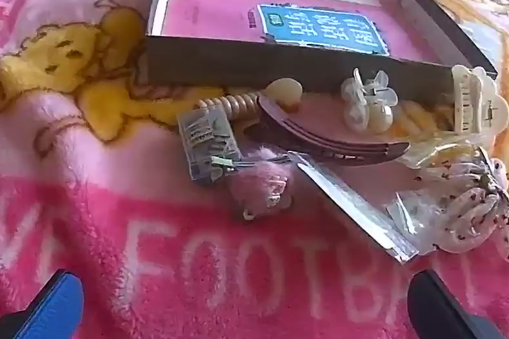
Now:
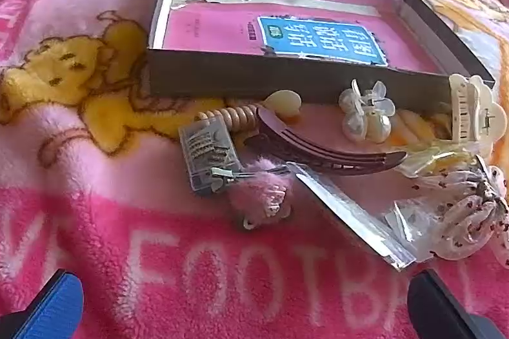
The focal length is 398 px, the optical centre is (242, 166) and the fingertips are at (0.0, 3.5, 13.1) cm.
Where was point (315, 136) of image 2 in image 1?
[316, 125]
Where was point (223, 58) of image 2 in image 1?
[222, 45]
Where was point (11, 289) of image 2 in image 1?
[6, 281]
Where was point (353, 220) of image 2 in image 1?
[356, 211]
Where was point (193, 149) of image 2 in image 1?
[192, 137]
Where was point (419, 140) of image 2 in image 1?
[421, 131]
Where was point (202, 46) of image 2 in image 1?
[201, 33]
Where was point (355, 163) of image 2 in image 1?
[356, 153]
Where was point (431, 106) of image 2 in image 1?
[433, 97]
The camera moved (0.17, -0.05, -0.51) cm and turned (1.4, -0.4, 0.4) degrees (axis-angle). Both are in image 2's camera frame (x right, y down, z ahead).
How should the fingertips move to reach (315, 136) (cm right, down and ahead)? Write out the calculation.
Match in image 1: (316, 125)
Lens distortion: small
With the camera's turn undone = (316, 125) rotated by (-1.4, 0.4, -0.4) degrees = (318, 134)
Disparity in x = 318 - 315 = 3 px, too small to triangulate
Depth ≈ 28.9 cm
Right of the camera = (x - centre x) · depth / focal length = (315 - 242) · 28.9 / 398 = 5.3 cm
Down from the camera = (y - centre y) · depth / focal length = (136 - 166) · 28.9 / 398 = -2.2 cm
From the fingertips = (right, down, depth) - fingertips = (5.3, -2.2, 28.9) - (0.0, 3.5, 13.1) = (5.3, -5.7, 15.8) cm
Between the fingers? no
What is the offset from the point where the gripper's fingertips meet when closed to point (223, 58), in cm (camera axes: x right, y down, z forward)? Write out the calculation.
Match in image 1: (222, 45)
Lens distortion: small
With the camera's turn undone = (222, 45) rotated by (-1.4, 0.4, -0.4) degrees = (224, 56)
Disparity in y = 56 - 58 = -2 px, too small to triangulate
Depth ≈ 27.2 cm
Right of the camera ≈ -1.3 cm
Down from the camera ≈ -7.6 cm
From the fingertips = (right, down, depth) - fingertips = (-1.3, -7.6, 27.2) - (0.0, 3.5, 13.1) = (-1.3, -11.1, 14.1) cm
Between the fingers? no
